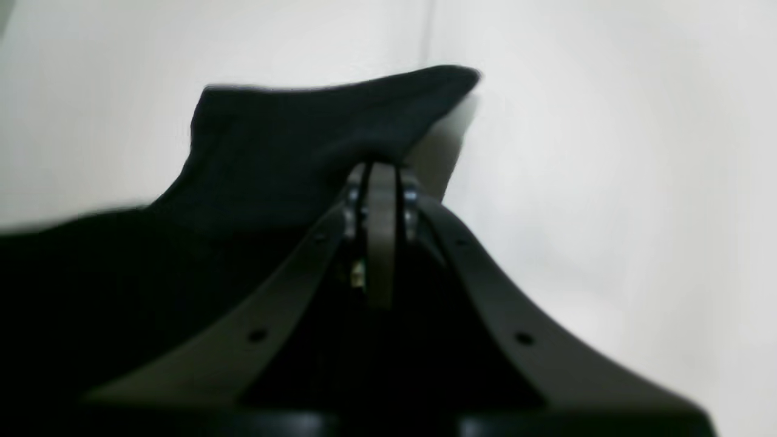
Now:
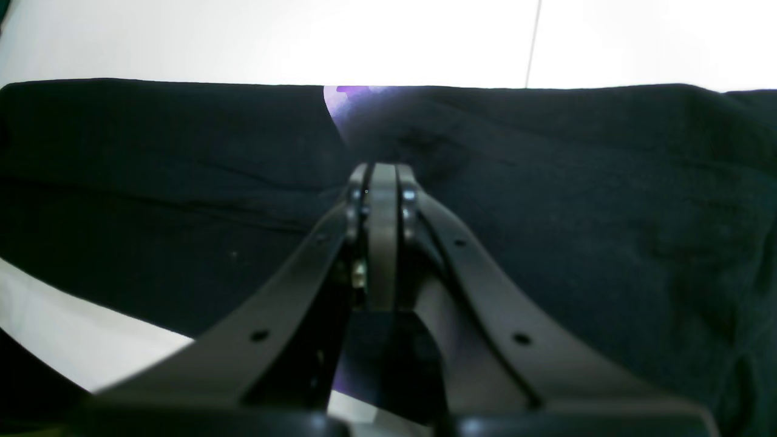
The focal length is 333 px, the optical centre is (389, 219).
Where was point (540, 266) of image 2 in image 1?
out of view
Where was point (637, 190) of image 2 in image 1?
out of view
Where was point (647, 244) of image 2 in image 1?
out of view
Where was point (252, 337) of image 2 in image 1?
on the gripper
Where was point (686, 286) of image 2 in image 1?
out of view
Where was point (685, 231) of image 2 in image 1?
out of view
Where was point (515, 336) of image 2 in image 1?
on the gripper
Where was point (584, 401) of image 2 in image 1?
on the gripper
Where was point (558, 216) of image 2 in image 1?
out of view
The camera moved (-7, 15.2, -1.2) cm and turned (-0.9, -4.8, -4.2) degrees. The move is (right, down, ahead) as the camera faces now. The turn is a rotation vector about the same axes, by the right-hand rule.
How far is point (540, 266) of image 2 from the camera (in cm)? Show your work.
In image 1: out of view, so can't triangulate
Depth: about 16.2 cm
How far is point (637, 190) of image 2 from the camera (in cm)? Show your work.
In image 1: out of view, so can't triangulate
Depth: about 16.3 cm
